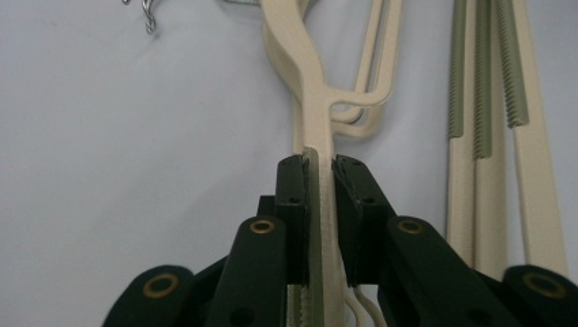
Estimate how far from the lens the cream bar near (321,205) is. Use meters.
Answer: roughly 0.091 m
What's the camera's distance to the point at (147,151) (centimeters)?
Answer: roughly 14.8 cm
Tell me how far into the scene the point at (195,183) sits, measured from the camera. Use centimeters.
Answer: roughly 14.1 cm
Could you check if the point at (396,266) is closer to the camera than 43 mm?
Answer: nope
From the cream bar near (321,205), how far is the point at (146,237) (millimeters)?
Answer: roughly 87 mm
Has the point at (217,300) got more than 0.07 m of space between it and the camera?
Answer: nope
